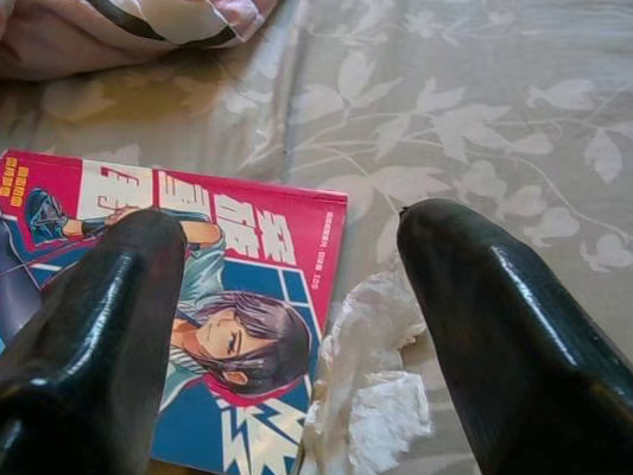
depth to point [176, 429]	186 mm.
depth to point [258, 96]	318 mm.
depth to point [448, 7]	379 mm.
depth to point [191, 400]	193 mm.
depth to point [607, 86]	329 mm.
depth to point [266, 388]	196 mm.
